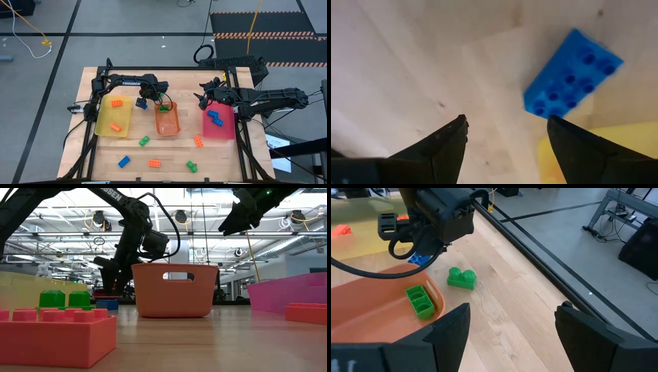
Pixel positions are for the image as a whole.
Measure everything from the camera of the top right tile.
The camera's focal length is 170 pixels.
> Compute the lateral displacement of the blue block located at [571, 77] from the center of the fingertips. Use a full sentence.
In the left-right direction, the blue block located at [571, 77] is displaced from the claw by 37 mm to the right.
